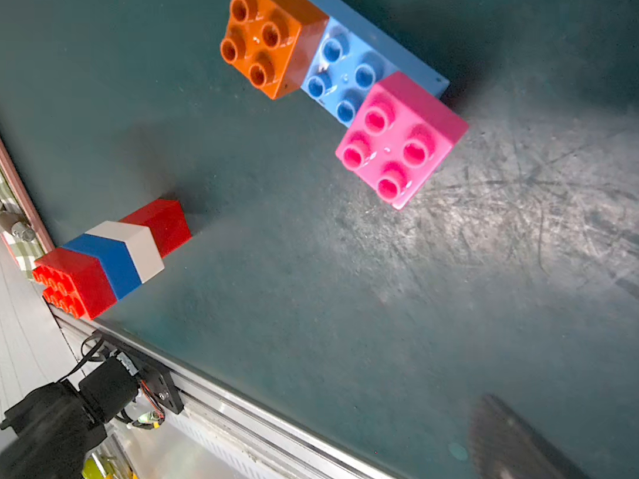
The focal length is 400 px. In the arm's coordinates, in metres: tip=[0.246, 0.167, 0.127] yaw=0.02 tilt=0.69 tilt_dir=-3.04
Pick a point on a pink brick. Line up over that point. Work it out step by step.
Pink brick: pixel (401, 137)
Spot straight below the gripper: (439, 212)
Error right in the image ≈ -0.008 m
Error up in the image ≈ 0.043 m
Image right, in the arm's axes = (cos(yaw), sin(yaw)) = (cos(0.02), sin(0.02)) = (1.000, 0.020)
Image up, in the arm's axes = (-sin(yaw), cos(yaw)) = (-0.020, 1.000)
Move = error right · image right + error up · image up = -0.008 · (1.000, 0.020) + 0.043 · (-0.020, 1.000) = (-0.009, 0.043) m
New position = tip + move = (0.246, 0.167) + (-0.009, 0.043) = (0.237, 0.210) m
Distance to move = √((-0.009)² + 0.043²) = 0.044 m
Lined up to begin with (within 0.02 m)? 0.044 ≥ 0.02, so no
